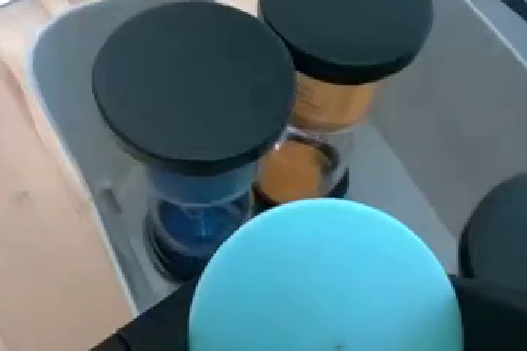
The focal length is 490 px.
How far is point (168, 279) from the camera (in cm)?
19.4
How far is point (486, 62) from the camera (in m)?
0.161
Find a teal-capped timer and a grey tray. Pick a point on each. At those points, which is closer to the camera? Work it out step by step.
Teal-capped timer: at (326, 327), depth ≈ 7.9 cm
Grey tray: at (471, 123), depth ≈ 17.8 cm
Depths: 7.9 < 17.8
Closer: teal-capped timer
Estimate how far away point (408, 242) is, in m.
0.084
